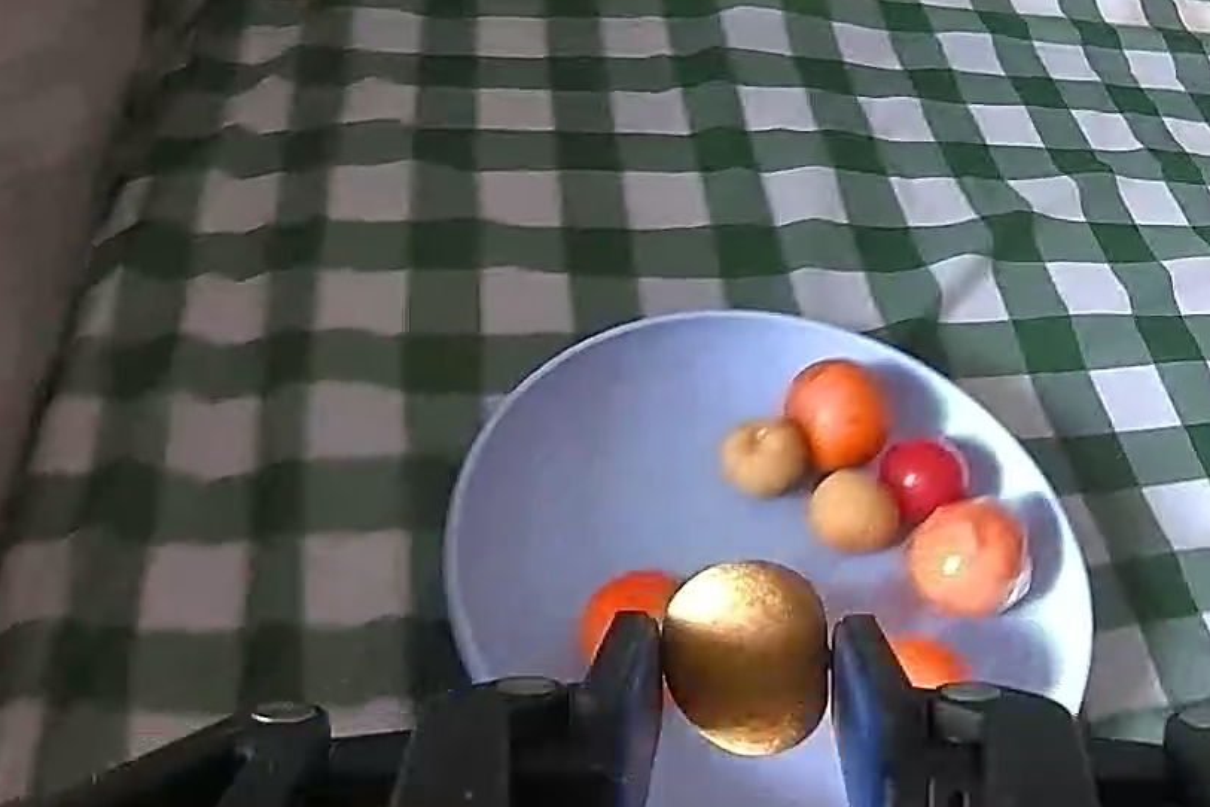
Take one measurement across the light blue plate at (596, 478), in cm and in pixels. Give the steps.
True span ≈ 18.9 cm
Edge pixels: (455, 487), (1065, 519)
Span in the image = √((1065 − 455)² + (519 − 487)²) = 611 px
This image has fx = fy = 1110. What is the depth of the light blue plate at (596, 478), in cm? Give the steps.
Distance from the camera = focal length × true span ÷ span in the image = 1110 × 18.9 ÷ 611 = 34.3 cm
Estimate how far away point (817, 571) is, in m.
0.334
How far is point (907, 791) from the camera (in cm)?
9.9
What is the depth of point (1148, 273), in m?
0.465
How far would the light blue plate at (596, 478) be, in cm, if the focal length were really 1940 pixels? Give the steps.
Distance from the camera = focal length × true span ÷ span in the image = 1940 × 18.9 ÷ 611 = 60.0 cm
